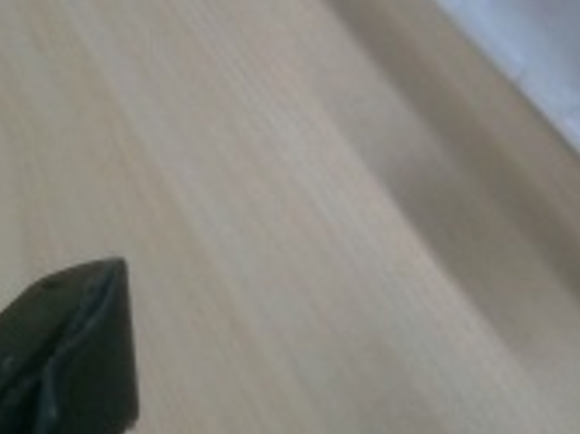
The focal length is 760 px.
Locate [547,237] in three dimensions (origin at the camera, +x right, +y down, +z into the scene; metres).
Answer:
(0.064, 0.005, 0.183)

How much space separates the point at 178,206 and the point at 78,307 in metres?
0.112

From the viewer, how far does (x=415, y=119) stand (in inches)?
7.99

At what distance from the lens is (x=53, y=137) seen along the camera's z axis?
0.211m

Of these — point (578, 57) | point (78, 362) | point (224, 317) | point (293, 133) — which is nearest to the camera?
point (78, 362)

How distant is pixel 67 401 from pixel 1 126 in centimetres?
15.3

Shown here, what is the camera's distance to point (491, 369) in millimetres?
169

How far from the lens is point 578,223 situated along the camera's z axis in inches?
7.23

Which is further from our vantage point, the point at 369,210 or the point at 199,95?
the point at 199,95

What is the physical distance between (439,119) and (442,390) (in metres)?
0.074

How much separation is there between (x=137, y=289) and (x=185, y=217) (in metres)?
0.022

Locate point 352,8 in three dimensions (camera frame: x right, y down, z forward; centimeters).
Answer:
(1.9, -6.1, 22.3)

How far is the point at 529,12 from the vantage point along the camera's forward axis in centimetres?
14.4

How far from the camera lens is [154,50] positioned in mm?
222

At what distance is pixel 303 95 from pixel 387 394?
8.6 centimetres

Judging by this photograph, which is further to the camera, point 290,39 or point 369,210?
point 290,39

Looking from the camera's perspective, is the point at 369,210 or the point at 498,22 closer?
the point at 498,22

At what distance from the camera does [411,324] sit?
17.6 cm

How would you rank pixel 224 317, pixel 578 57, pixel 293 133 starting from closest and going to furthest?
pixel 578 57 → pixel 224 317 → pixel 293 133

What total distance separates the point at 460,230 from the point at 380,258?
21mm

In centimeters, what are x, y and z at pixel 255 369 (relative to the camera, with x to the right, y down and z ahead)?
(-0.8, 3.5, 17.4)

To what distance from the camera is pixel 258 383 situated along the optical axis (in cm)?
17.3

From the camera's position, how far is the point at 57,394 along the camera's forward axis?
7.6 centimetres
